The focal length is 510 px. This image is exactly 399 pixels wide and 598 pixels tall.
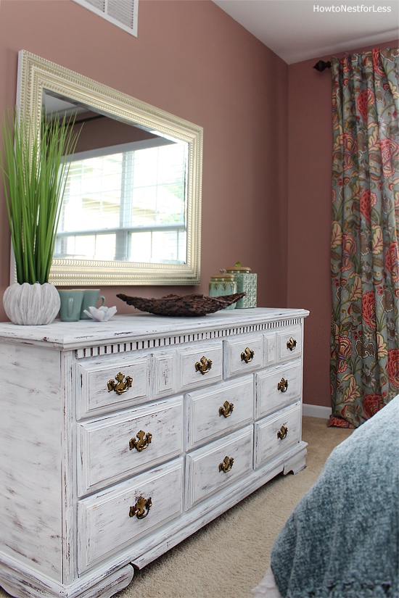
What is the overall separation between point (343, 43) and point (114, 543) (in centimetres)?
333

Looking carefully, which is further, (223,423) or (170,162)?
(170,162)

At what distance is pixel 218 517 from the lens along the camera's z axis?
2.07m

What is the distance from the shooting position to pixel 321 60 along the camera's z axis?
359cm

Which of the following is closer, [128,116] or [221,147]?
[128,116]

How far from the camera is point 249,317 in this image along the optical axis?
2127 mm

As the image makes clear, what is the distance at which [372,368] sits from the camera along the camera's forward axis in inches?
130

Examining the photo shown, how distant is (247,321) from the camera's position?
211 cm

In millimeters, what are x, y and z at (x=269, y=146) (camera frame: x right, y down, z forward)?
(484, -1053, 3535)

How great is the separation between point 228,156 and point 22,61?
1493 millimetres

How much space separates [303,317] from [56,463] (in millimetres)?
1576

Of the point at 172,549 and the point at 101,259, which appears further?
the point at 101,259

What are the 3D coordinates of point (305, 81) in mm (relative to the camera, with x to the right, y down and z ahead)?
(764, -1575, 3699)

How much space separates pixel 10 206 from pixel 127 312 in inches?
29.0

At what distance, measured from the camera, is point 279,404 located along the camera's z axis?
2.42 meters

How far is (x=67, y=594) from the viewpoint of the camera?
53.9 inches

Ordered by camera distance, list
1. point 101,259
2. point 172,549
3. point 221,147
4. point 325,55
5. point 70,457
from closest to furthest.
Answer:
point 70,457 → point 172,549 → point 101,259 → point 221,147 → point 325,55

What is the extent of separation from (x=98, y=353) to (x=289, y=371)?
1.29 metres

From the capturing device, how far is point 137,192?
234 cm

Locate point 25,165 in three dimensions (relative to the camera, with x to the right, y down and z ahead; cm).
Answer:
(-59, -45, 173)

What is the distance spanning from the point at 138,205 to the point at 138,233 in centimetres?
13

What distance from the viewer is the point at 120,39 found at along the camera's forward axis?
228 cm

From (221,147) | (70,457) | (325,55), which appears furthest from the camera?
(325,55)
